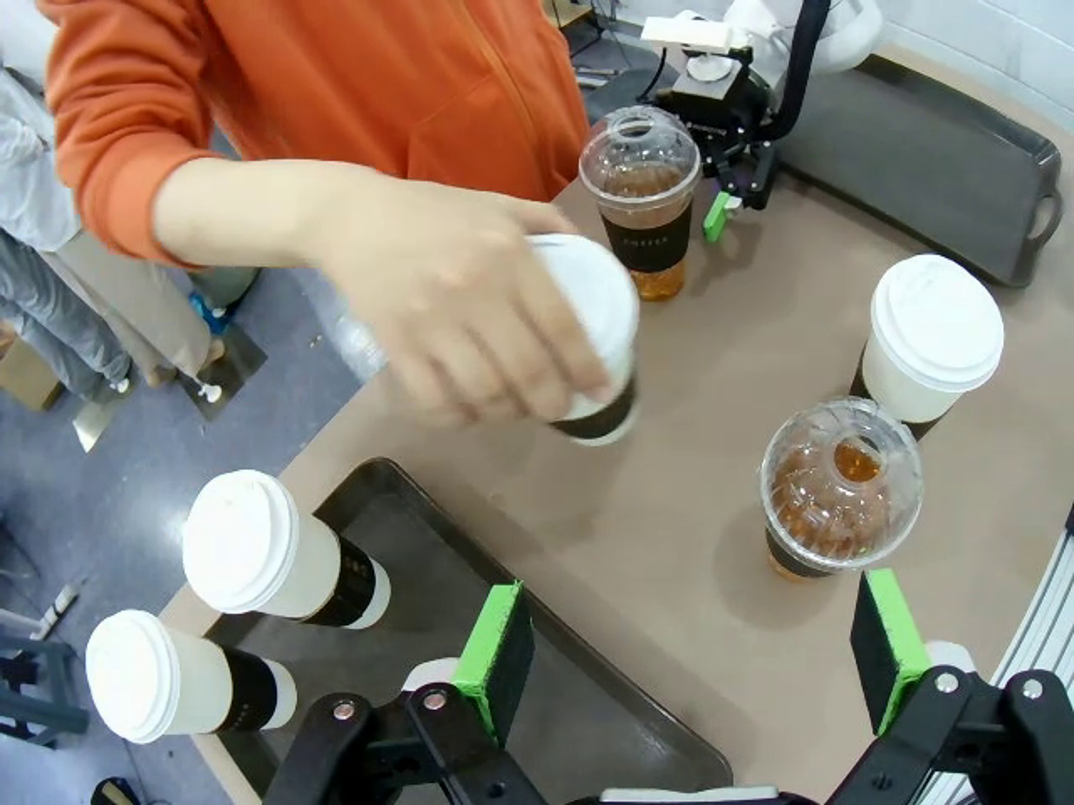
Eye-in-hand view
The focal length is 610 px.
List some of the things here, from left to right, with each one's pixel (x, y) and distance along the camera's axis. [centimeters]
1. black serving tray: [581, 728]; 39.8 cm
2. clear plastic cup: [640, 165]; 41.8 cm
3. clear plastic cup: [841, 482]; 27.7 cm
4. black serving tray: [917, 153]; 54.8 cm

